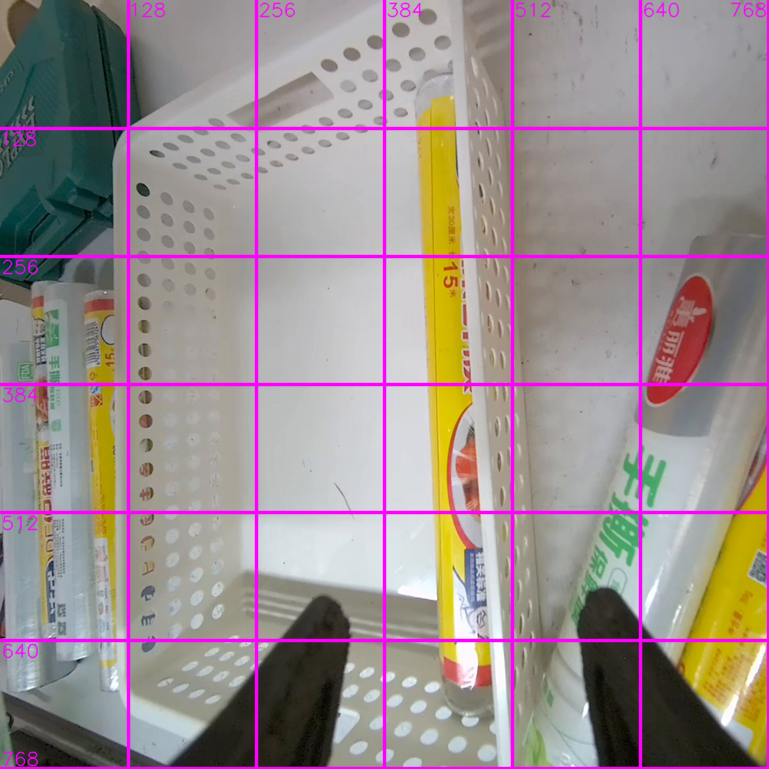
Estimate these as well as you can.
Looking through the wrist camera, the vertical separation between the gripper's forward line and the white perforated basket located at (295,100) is 11.2 cm up.
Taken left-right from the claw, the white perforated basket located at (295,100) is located 9.6 cm left.
